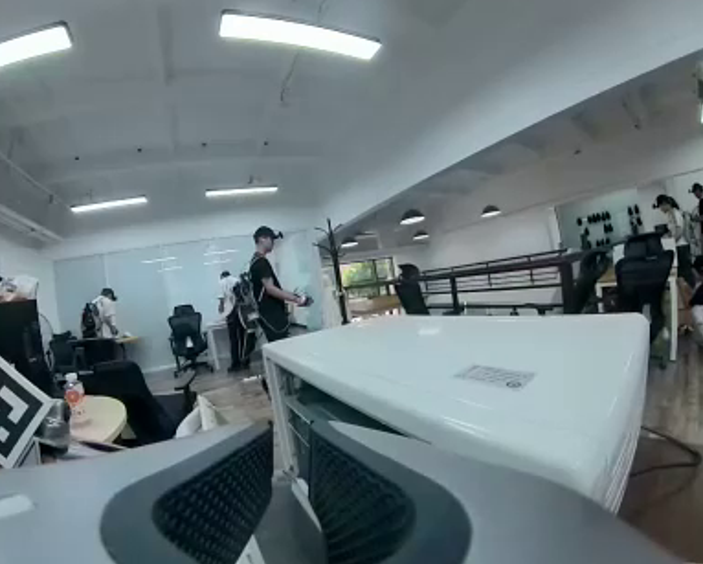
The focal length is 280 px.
how much further is the spot at (263,153) than the spot at (74,377) from the cam
Answer in m. No need to be exact. Number only. -> 3.9
I'd like to know the distance between the spot at (298,129) and the spot at (263,153). Answer in m. No need to be exact. Number only. -> 0.8
What's the depth to the spot at (489,456)? Answer in m. No need to be exact. Number only. -> 0.1
